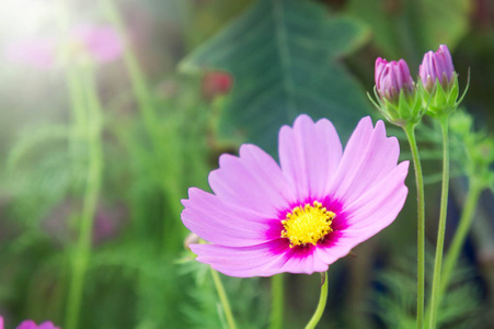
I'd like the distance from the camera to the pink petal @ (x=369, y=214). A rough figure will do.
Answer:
That's 28 centimetres.
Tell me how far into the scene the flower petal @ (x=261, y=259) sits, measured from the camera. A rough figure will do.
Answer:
30 centimetres from the camera.
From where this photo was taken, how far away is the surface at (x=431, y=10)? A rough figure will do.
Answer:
Approximately 67 centimetres.
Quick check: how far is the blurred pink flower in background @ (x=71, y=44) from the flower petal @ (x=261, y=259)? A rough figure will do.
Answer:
Estimated: 35 centimetres.
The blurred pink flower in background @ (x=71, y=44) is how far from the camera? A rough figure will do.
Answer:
That's 61 centimetres.
